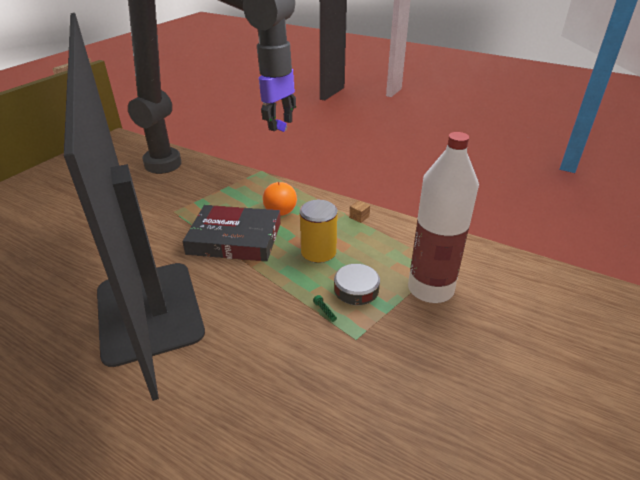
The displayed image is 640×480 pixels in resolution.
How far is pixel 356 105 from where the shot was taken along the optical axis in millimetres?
3835

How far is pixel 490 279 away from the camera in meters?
0.938

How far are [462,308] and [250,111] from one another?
318.6 centimetres

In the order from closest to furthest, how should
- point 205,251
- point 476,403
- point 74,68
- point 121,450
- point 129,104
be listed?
point 74,68 < point 121,450 < point 476,403 < point 205,251 < point 129,104

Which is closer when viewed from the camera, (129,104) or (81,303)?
(81,303)

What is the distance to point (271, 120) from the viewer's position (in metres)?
1.045

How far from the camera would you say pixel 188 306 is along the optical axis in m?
0.868

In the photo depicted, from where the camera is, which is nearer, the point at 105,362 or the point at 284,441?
the point at 284,441

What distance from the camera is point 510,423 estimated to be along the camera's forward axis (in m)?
0.692

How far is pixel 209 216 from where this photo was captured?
41.19 inches

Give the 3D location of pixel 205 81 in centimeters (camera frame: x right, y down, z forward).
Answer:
(-102.3, -141.6, 429.2)

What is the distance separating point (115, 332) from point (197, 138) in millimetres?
2738

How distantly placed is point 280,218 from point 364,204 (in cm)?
19.2

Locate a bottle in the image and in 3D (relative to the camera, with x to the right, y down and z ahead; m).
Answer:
(443, 222), at (0.200, -0.028, 0.778)

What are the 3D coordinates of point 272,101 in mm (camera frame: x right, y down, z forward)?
(-101, -293, 1017)

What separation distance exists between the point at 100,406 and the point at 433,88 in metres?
3.971

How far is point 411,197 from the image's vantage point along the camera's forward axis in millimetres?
2743

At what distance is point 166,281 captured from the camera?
92.1 centimetres

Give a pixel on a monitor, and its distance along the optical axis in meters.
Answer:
(178, 289), 0.903 meters
